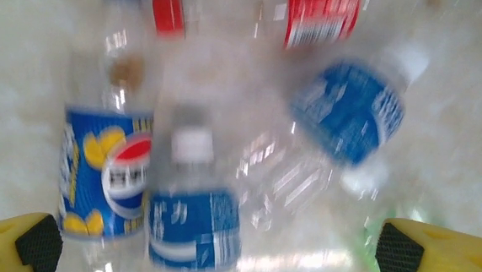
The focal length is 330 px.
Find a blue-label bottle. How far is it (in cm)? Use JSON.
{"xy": [194, 230], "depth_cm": 20.1}
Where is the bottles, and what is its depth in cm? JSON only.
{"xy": [108, 176], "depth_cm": 19.7}
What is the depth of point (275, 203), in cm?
26.4
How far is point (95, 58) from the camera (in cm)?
24.8
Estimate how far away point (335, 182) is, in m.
0.266
